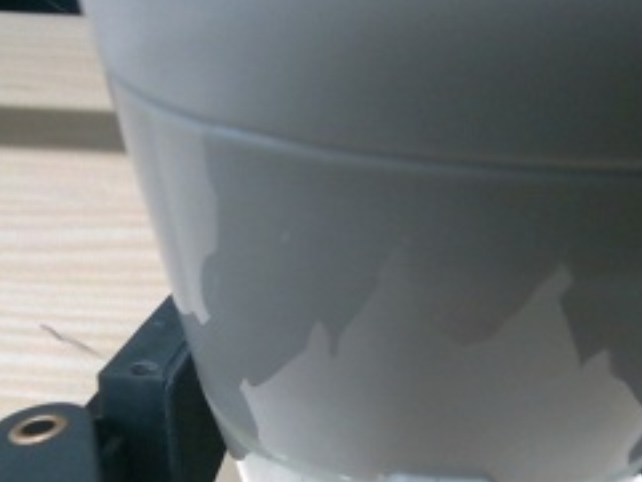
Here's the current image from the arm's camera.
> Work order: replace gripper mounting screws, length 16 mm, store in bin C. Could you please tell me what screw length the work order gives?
The work order gives a screw length of 16 mm.
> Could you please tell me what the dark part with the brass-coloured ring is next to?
It is next to the large greyish container, at its lower left.
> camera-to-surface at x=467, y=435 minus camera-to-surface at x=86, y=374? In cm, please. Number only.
-13.3
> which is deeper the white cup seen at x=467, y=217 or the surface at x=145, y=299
surface at x=145, y=299
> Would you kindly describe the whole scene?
A large, smooth greyish container with a tapering side fills most of the view, with jagged lighter and darker patches on its lower part. Dark mechanical parts, one with a brass-coloured ring, sit at the lower left. Behind them is a pale surface with wood grain.
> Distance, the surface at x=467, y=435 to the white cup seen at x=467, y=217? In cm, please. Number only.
2.6
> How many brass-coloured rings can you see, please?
Just one.
